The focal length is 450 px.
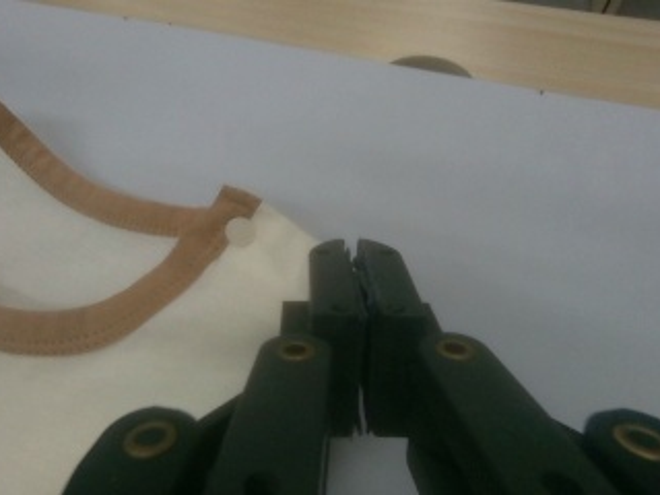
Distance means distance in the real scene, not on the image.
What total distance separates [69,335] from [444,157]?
136mm

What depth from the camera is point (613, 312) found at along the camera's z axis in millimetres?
134

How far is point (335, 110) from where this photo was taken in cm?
18.4

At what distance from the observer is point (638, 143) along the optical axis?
6.64 inches

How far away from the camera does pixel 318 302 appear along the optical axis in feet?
0.268

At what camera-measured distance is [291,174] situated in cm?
16.7

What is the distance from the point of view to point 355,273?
0.097 metres

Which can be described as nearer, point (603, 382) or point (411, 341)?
point (411, 341)

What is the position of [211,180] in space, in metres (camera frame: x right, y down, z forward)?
(-0.045, -0.025, 0.166)

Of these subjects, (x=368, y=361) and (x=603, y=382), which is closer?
(x=368, y=361)

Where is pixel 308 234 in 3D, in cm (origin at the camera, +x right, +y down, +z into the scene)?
(-0.7, -0.4, 14.9)

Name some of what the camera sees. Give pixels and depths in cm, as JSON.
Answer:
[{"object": "small round snap", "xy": [240, 232], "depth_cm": 13.7}]

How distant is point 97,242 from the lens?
5.72 inches

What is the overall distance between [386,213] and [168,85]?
0.386ft

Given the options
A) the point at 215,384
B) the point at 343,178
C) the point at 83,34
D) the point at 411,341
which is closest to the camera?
the point at 411,341

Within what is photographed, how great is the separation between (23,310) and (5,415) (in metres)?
0.030

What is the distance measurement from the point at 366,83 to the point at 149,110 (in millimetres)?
93

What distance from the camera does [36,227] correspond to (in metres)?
0.152
